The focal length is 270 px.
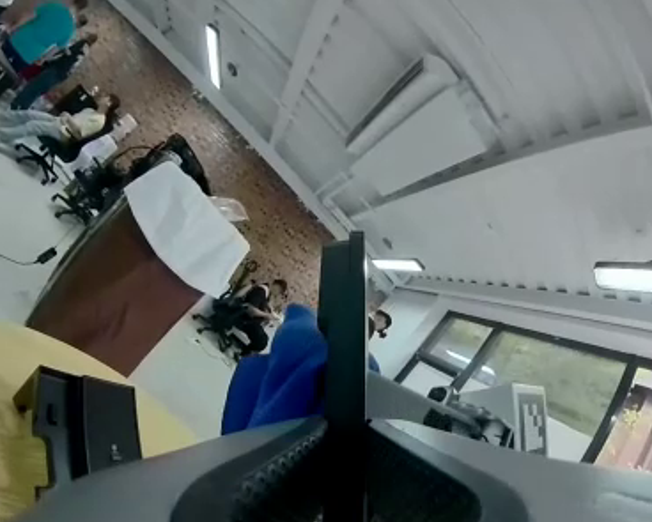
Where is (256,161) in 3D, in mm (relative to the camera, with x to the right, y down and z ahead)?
(-1144, -1634, 4263)

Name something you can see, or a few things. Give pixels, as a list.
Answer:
- black box (80, 423)

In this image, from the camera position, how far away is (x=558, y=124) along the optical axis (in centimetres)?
128.2

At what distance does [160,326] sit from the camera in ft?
2.786

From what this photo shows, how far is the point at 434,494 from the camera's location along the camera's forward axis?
57 millimetres

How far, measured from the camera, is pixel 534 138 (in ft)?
4.921

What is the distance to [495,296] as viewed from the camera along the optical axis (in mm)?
2868

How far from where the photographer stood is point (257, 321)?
130.48 inches

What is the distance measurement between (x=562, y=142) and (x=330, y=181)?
10.091 ft

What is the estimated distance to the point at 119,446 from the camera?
20.1 centimetres

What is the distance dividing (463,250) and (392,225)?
44.74 inches

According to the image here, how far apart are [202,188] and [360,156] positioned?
72.44 inches

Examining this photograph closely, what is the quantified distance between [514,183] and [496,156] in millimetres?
272

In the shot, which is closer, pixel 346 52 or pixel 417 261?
pixel 346 52

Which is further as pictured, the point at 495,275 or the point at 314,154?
the point at 314,154

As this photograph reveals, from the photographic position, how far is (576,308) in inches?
74.51

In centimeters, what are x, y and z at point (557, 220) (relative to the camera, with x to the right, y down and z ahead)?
(185.7, -38.2, 174.3)

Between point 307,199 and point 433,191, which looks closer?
point 433,191
